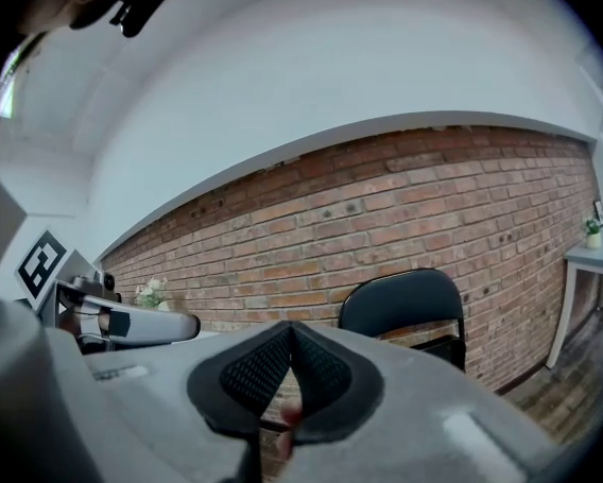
the wall near <375, 213> camera range: 0.527 m
d(the chair near <407, 309>, the wall near <375, 213>): 0.331 m
the spot at <176, 176> depth value: 0.576 m
lens-to-spot at <237, 177> distance: 0.590 m
viewer distance to the spot at <329, 231>: 0.564 m
